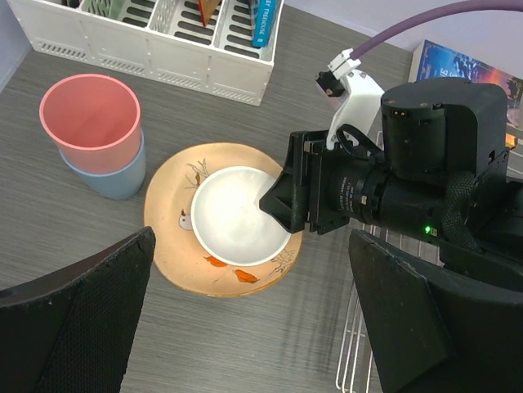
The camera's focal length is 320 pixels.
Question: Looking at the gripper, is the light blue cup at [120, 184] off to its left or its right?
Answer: With respect to the fingers, the light blue cup at [120, 184] is located on the left.

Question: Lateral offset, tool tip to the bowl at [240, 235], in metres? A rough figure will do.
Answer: The left-right offset of the bowl at [240, 235] with respect to the end effector is 0.02 metres left.

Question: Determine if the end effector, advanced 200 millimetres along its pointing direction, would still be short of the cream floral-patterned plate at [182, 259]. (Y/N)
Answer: N

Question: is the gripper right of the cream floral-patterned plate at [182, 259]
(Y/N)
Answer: Y

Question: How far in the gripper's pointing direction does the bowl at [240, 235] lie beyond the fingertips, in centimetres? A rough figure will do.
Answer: Depth-wise, along the approach, the bowl at [240, 235] lies in front of the fingers by 13 centimetres.

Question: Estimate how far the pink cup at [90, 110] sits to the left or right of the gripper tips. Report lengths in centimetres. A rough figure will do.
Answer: Measured sideways from the fingers, the position of the pink cup at [90, 110] is 16 centimetres left.

